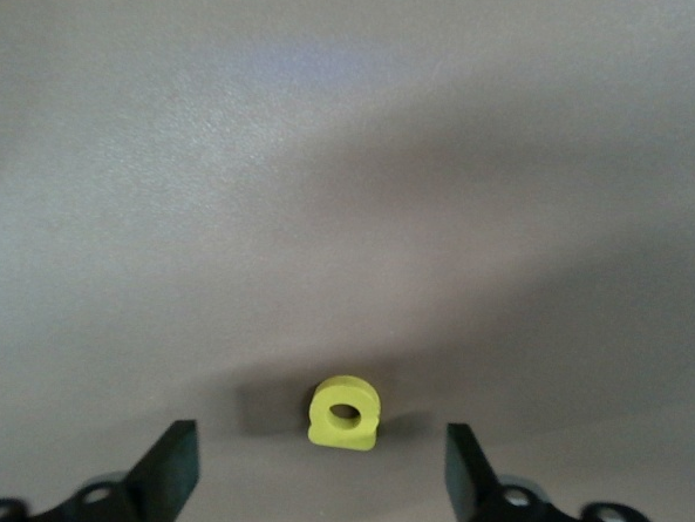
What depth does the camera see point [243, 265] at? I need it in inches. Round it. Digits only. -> 6
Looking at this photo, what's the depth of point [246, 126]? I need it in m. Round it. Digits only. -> 0.14
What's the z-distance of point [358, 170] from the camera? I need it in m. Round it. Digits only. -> 0.14
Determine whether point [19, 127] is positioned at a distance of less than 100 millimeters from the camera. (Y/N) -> N.
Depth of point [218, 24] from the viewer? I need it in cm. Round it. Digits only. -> 14
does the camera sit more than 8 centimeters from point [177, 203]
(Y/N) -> Y.
